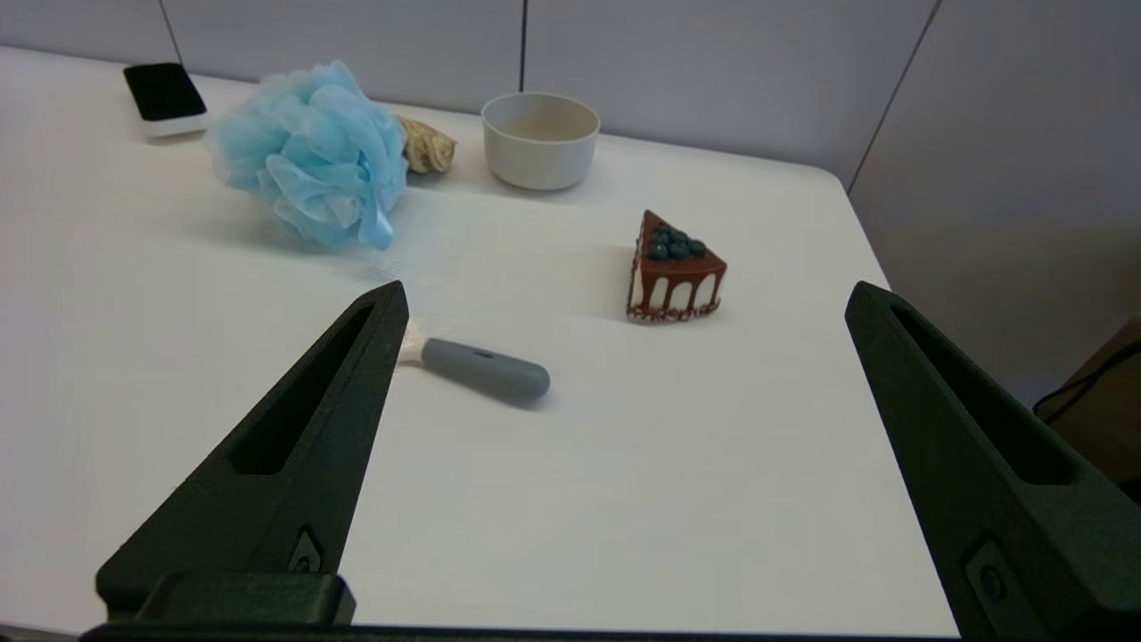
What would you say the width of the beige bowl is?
Approx. 10.5 centimeters.
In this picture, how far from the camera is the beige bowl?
Approx. 61.8 centimeters.
